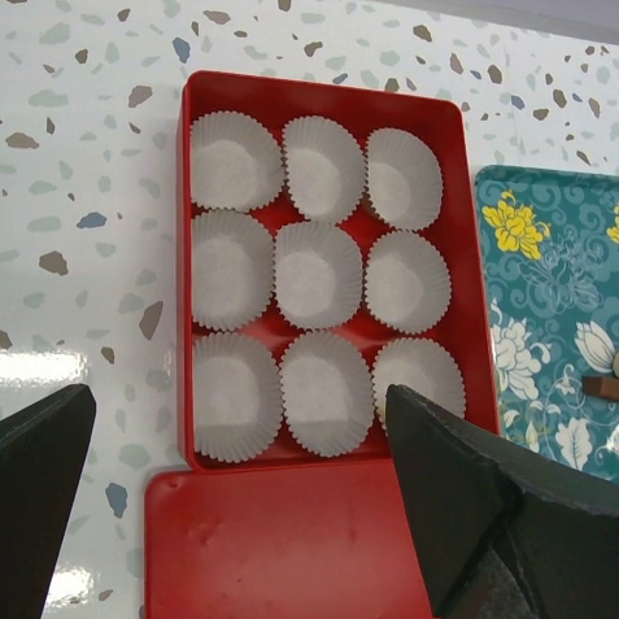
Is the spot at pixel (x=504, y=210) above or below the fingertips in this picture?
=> above
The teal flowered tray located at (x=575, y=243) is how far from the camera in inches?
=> 17.4 in
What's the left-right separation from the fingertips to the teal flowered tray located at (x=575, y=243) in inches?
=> 11.1 in to the right
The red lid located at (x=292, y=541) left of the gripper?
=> no
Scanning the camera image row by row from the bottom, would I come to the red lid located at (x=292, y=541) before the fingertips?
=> yes
